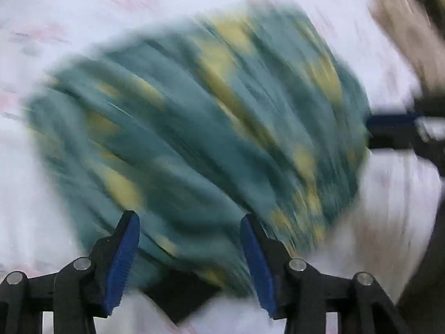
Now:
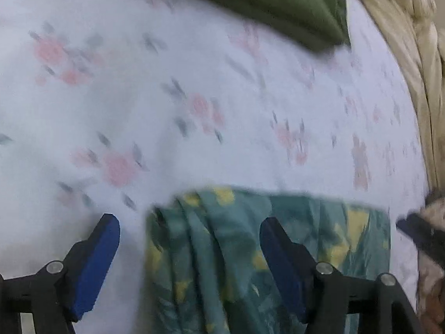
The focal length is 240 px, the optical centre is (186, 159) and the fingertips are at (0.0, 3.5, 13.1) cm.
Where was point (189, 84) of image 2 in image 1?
[29, 27]
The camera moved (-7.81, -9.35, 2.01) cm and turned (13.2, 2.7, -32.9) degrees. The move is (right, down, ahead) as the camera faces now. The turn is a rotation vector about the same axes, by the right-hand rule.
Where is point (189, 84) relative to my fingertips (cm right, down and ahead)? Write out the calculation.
In image 1: (29, 27)
Lens distortion: too large to triangulate
Estimated depth ≈ 16.9 cm
Right of the camera = (x - centre x) * depth / focal length = (189 - 186) * 16.9 / 240 = 0.2 cm
Down from the camera = (y - centre y) * depth / focal length = (84 - 159) * 16.9 / 240 = -5.3 cm
From the fingertips = (right, down, depth) - fingertips = (0.2, -5.3, 16.9) - (0.0, 3.5, 13.1) = (0.2, -8.8, 3.8) cm
Between the fingers? no
